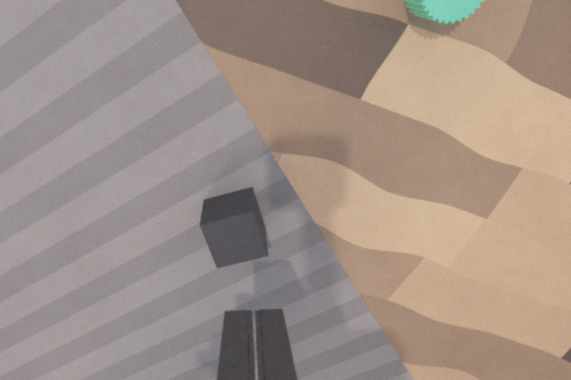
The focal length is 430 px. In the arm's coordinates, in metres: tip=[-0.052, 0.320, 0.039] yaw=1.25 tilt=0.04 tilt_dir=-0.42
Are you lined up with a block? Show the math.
Block: pixel (234, 228)
Going straight down, the gripper lands at: (250, 237)
Gap right in the image ≈ -0.008 m
Gap up in the image ≈ 0.006 m
Image right, in the arm's axes = (cos(yaw), sin(yaw)) = (cos(1.25), sin(1.25)) = (0.315, 0.949)
Image up, in the arm's axes = (-sin(yaw), cos(yaw)) = (-0.949, 0.315)
Move = gap right * image right + gap up * image up = -0.008 * (0.315, 0.949) + 0.006 * (-0.949, 0.315) = (-0.008, -0.006) m
Goal = tip + move = (-0.052, 0.320) + (-0.008, -0.006) = (-0.060, 0.314) m
Distance to move = sqrt((-0.008)^2 + (-0.006)^2) = 0.010 m
Lined up (within 0.02 m)? 0.010 < 0.02, so yes
